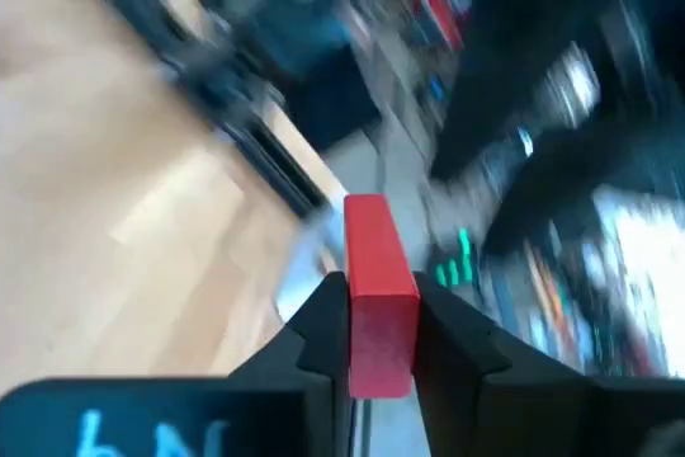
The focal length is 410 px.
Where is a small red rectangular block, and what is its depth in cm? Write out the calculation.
Pixel: (384, 297)
Edges: (350, 297), (417, 295)
Size in pixels = sqrt((417 - 350)^2 + (297 - 295)^2) = 67 px
True size ≈ 1.4 cm
Depth = focal length * true size / size in pixels = 410 * 1.4 / 67 = 8.6 cm
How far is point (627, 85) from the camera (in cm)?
14.4
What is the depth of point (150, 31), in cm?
50.1
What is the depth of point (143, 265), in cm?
37.4
